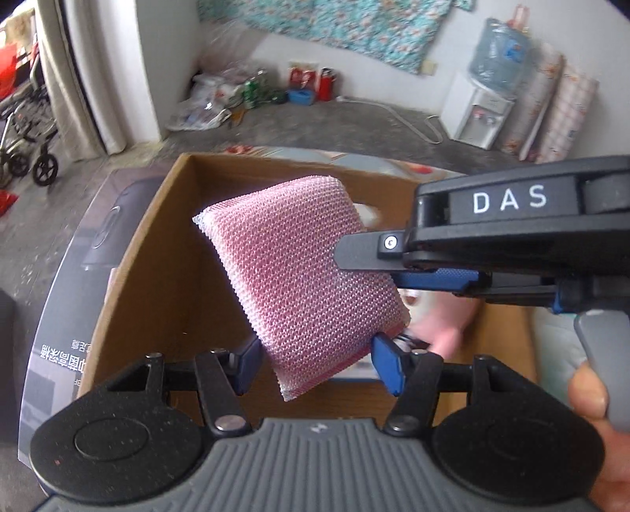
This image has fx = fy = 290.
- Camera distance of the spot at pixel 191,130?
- About 126.3 cm.
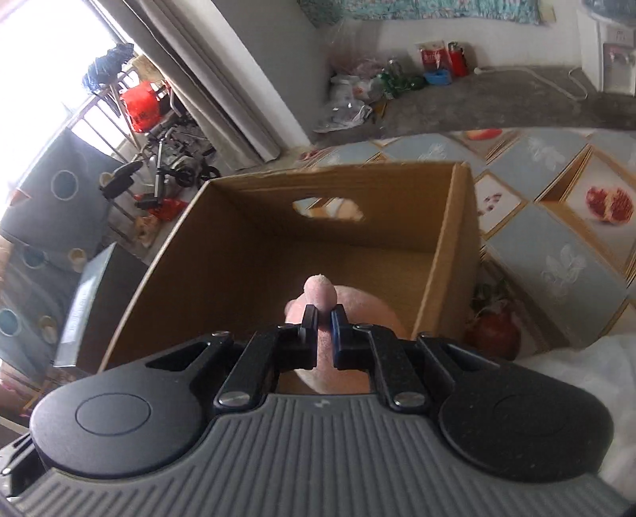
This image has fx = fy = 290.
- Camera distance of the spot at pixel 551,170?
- About 27.2 cm.
